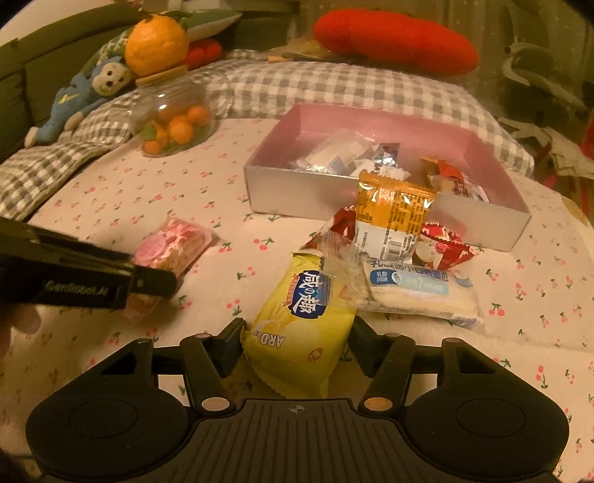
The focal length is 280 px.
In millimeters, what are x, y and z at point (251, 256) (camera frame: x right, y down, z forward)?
(-37, 0, 218)

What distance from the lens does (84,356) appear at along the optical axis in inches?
6.08

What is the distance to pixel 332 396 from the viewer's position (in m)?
0.140

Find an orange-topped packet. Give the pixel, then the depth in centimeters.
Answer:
(390, 219), 16.8 centimeters

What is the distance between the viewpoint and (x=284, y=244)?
22.6 cm

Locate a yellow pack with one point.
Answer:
(301, 316)

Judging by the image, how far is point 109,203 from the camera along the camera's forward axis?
0.293m

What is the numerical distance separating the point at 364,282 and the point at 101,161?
1.456 feet

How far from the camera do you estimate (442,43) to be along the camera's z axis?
355 millimetres

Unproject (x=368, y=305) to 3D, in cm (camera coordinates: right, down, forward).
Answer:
(3.9, 2.7, 14.6)

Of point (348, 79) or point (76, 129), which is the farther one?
point (76, 129)

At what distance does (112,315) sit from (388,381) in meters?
0.207

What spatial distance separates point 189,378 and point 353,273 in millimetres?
108

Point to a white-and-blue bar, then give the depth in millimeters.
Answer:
[420, 292], 146 millimeters

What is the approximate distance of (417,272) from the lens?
0.152m

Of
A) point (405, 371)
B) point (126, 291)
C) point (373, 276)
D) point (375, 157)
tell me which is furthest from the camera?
point (375, 157)

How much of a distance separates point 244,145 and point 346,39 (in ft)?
1.074

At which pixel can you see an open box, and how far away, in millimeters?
(308, 193), 225 millimeters

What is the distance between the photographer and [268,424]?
0.051 metres

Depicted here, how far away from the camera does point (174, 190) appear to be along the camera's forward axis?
296 mm

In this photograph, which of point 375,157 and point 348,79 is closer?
point 375,157
